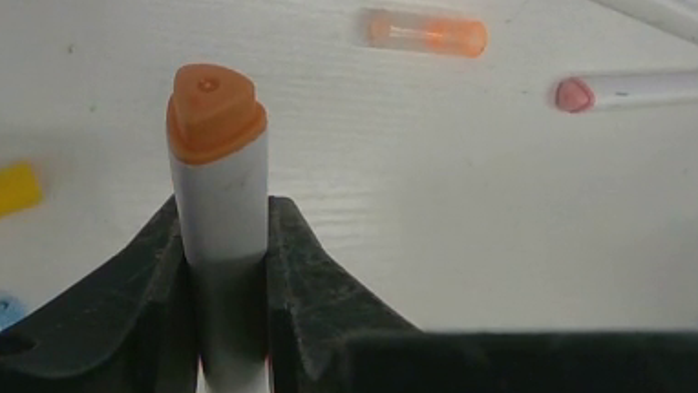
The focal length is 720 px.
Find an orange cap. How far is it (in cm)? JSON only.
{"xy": [426, 30], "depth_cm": 23.0}
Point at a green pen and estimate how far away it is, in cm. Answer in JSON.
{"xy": [660, 8], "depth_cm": 26.7}
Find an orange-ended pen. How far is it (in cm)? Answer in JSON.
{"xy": [218, 159], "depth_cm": 9.9}
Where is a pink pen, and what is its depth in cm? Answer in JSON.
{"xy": [680, 88], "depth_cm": 28.1}
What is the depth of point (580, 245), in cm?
28.5
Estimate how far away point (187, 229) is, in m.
0.11
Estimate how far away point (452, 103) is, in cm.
24.8
